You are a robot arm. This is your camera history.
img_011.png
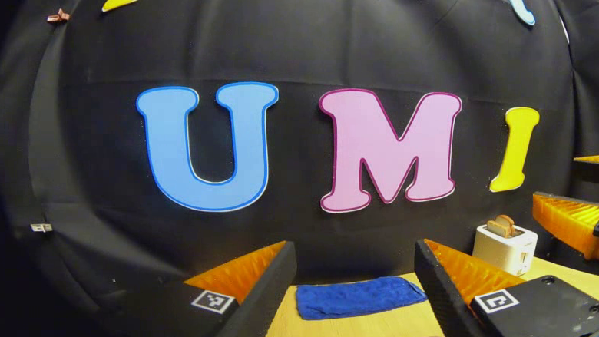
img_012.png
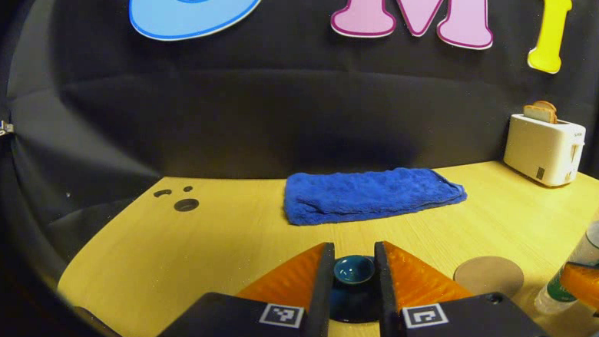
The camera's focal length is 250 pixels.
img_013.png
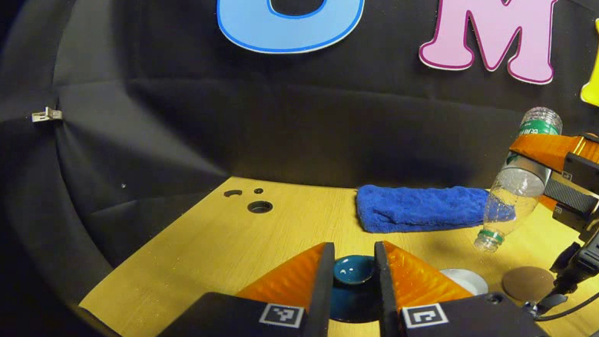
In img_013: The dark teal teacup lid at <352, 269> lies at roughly 12.6 cm from the camera.
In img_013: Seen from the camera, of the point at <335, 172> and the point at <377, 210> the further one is the point at <335, 172>.
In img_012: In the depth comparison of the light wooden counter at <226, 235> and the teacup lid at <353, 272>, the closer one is the teacup lid.
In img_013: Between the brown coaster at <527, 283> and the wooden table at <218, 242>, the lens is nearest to the brown coaster.
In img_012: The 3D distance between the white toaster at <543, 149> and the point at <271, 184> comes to 63.6 cm.
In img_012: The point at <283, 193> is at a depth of 51.3 cm.
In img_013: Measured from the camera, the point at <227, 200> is 53.9 cm away.
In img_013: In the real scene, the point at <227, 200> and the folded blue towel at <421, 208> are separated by 41.4 cm, point to point.
